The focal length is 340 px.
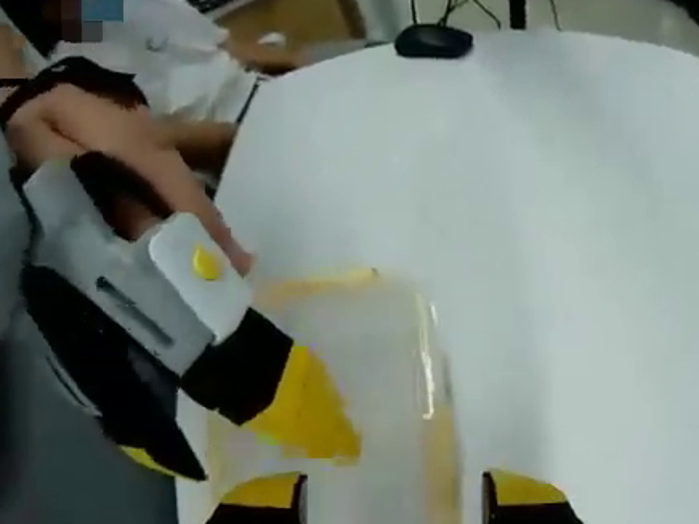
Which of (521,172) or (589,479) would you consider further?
(521,172)

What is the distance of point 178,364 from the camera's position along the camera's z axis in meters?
0.068

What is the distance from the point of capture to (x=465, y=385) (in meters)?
0.182

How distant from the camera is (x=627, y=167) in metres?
0.211

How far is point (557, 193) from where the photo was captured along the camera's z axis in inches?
8.74

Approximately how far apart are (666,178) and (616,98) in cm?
12.0

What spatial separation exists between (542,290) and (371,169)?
17.4cm

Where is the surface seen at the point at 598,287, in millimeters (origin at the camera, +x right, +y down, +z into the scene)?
(162, 11, 179)

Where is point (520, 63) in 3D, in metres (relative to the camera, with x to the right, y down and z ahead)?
(0.188, -0.246, 0.315)

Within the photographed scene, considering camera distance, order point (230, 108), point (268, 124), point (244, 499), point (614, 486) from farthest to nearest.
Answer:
point (230, 108), point (268, 124), point (614, 486), point (244, 499)

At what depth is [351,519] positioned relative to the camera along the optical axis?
0.537 ft

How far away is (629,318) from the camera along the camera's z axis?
162 millimetres

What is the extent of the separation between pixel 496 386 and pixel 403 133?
234 millimetres

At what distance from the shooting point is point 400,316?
0.217 metres

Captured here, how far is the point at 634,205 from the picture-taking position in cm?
19.5

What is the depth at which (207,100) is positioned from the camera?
0.600 meters

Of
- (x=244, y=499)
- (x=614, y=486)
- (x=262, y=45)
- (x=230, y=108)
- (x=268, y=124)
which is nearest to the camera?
(x=244, y=499)

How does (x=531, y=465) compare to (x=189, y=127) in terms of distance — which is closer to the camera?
(x=531, y=465)

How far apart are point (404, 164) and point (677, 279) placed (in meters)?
0.238

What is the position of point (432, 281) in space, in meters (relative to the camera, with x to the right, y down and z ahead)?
(0.055, 0.012, 0.222)

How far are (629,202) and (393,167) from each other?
19.9 cm

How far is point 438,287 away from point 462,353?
0.047 m

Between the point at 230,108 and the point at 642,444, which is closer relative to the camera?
the point at 642,444
